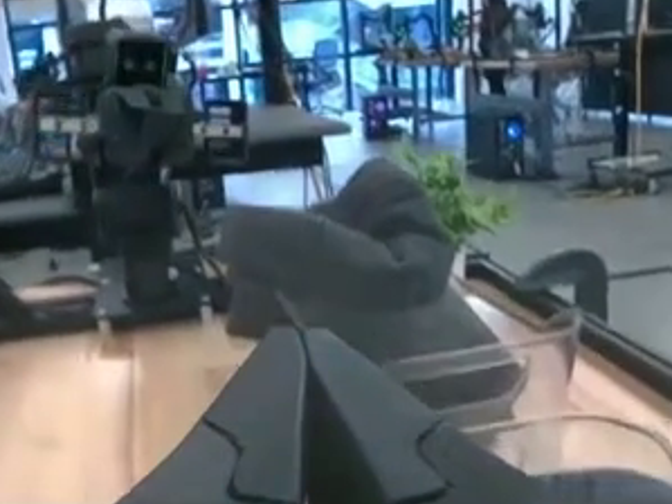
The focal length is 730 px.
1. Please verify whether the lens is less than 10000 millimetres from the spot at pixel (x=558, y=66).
Yes.
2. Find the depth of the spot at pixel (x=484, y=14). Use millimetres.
5058 millimetres, roughly.
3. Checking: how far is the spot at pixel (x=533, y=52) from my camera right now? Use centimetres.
Somewhere near 511.8 centimetres.
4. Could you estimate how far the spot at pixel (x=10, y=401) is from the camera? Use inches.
Depth: 23.3 inches.
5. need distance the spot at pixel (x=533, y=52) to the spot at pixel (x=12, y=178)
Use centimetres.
Just about 456.6 centimetres.
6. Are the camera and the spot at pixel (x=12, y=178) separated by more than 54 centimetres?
Yes.
